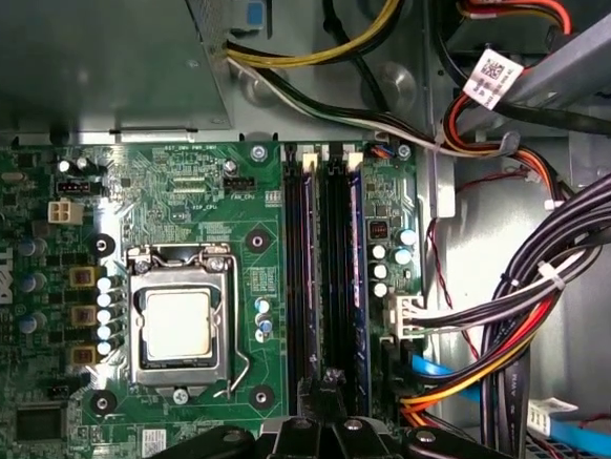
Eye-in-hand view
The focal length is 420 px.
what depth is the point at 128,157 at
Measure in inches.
Approximately 7.9 in.

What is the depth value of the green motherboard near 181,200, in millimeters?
Approximately 202 mm.

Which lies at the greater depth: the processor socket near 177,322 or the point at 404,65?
The point at 404,65.

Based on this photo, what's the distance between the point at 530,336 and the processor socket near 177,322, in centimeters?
Approximately 14.9 cm.

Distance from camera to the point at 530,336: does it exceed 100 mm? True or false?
True.

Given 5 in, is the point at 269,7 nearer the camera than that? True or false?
False.

